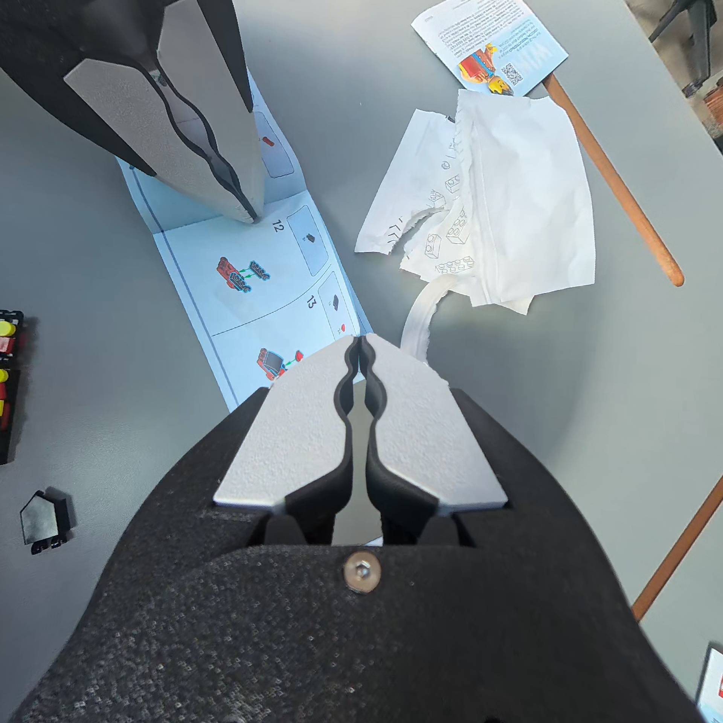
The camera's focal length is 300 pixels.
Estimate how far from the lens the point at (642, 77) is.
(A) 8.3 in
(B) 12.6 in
B
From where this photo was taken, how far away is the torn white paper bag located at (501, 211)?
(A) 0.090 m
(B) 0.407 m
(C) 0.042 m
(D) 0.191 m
D
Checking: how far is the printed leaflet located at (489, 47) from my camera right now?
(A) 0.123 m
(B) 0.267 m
B
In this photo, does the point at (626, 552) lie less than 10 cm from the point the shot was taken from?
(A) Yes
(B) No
B
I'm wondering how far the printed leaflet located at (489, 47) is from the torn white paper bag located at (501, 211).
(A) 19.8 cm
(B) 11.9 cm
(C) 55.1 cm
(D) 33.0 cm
A
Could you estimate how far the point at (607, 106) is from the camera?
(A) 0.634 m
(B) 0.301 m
B
